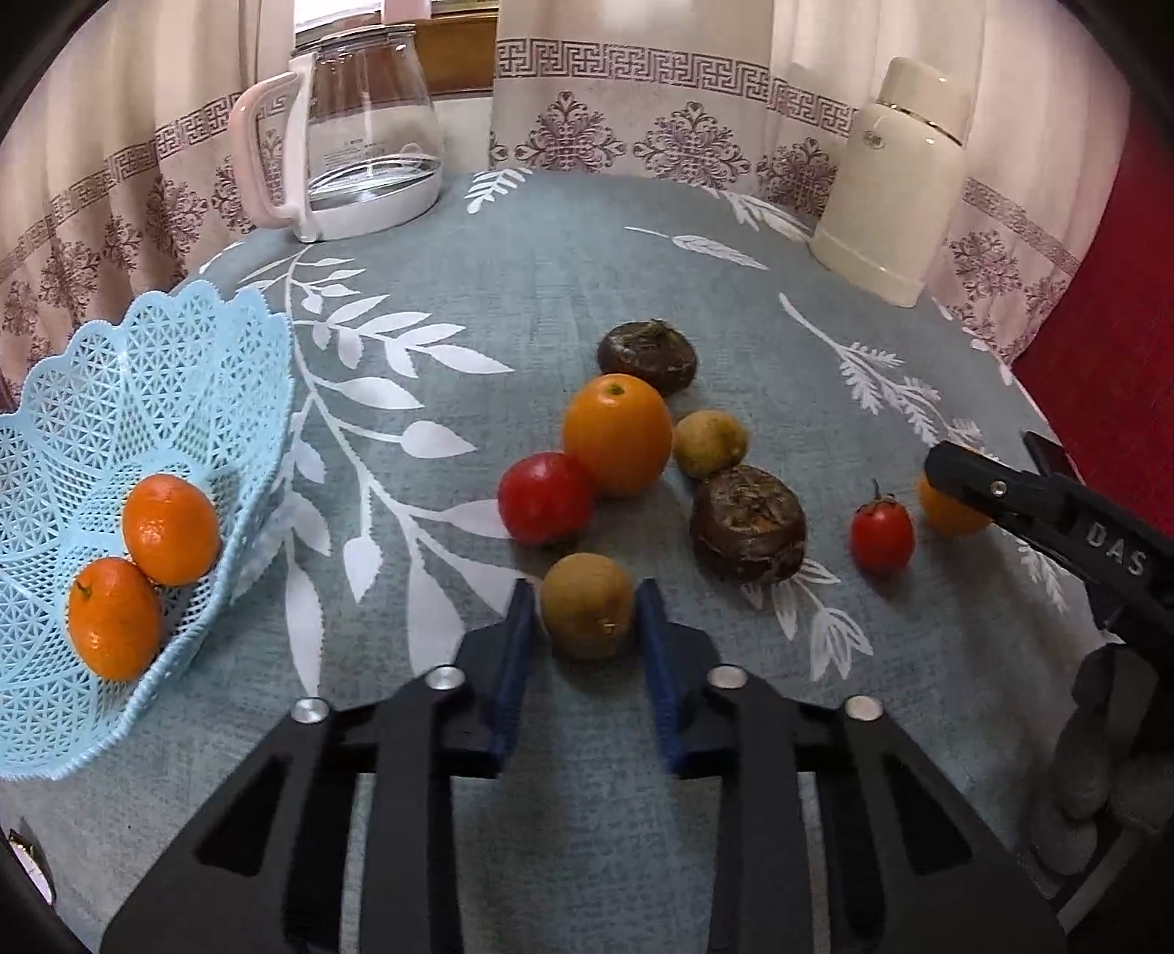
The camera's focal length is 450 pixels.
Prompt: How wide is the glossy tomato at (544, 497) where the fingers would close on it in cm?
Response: Roughly 2.9 cm.

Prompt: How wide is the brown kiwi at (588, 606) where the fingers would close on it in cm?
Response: Roughly 2.4 cm.

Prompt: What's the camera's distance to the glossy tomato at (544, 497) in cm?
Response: Roughly 12.7 cm.

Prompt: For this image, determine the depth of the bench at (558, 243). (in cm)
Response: Roughly 27.9 cm.

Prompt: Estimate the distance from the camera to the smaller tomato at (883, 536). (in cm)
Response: Roughly 13.0 cm.

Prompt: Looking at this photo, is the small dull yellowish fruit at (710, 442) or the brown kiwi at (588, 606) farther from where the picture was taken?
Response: The small dull yellowish fruit.

